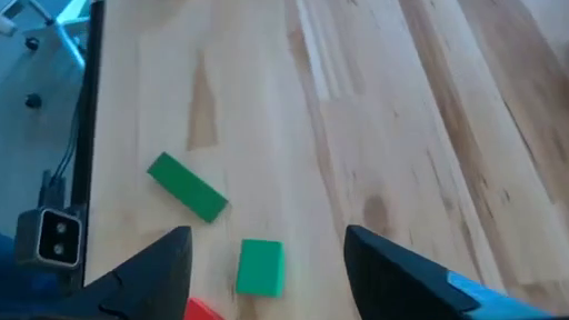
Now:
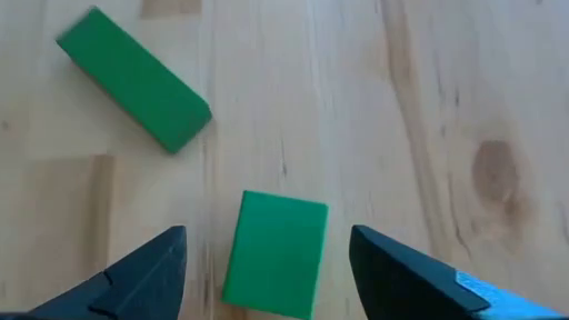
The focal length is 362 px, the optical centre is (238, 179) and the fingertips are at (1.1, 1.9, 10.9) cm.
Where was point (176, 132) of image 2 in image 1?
[210, 212]
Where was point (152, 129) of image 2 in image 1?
[198, 212]
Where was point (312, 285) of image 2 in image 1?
[276, 280]
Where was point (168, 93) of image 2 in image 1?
[204, 193]
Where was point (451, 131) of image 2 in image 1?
[352, 193]
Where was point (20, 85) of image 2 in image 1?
[130, 195]
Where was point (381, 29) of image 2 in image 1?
[313, 140]
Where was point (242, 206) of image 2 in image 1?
[242, 246]
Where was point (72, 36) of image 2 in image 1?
[154, 168]
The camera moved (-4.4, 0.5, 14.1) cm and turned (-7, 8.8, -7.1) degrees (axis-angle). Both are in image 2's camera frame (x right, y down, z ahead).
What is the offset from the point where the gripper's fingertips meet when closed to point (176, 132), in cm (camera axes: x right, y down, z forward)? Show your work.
Same point in image 1: (210, 212)
Lens distortion: small
With the camera's turn undone = (210, 212) rotated by (7, -8.8, 7.1) degrees = (152, 161)
Parallax in y = 161 - 132 = 29 px
Pixels from centre = 161 - 179 = -18 px
Depth = (focal length * move down - pixels from centre * move ahead) / parallax = (362 * 0.5 - (-18) * 14.1) / 29 = (181 - (-253.8)) / 29 = 434.8 / 29 = 15.0 cm
Right of the camera = (x - centre x) * depth / focal length = (176 - 238) * 15.0 / 362 = -2.6 cm
Down from the camera = (y - centre y) * depth / focal length = (132 - 179) * 15.0 / 362 = -1.9 cm
Offset = (right, down, depth) - fingertips = (-2.6, -1.9, 15.0) - (1.1, 1.9, 10.9) = (-3.7, -3.8, 4.1) cm
If I closed now, would that point be between the fingertips? no
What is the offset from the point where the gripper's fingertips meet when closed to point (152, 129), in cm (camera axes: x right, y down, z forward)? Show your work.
Same point in image 1: (198, 212)
Lens distortion: small
With the camera's turn undone = (198, 212) rotated by (7, -8.8, 7.1) degrees = (139, 159)
Parallax in y = 159 - 129 = 30 px
Pixels from centre = 159 - 179 = -20 px
Depth = (focal length * move down - pixels from centre * move ahead) / parallax = (362 * 0.5 - (-20) * 14.1) / 30 = (181 - (-282)) / 30 = 463 / 30 = 15.4 cm
Right of the camera = (x - centre x) * depth / focal length = (152 - 238) * 15.4 / 362 = -3.7 cm
Down from the camera = (y - centre y) * depth / focal length = (129 - 179) * 15.4 / 362 = -2.1 cm
Offset = (right, down, depth) - fingertips = (-3.7, -2.1, 15.4) - (1.1, 1.9, 10.9) = (-4.8, -4.0, 4.5) cm
If I closed now, would that point be between the fingertips? no
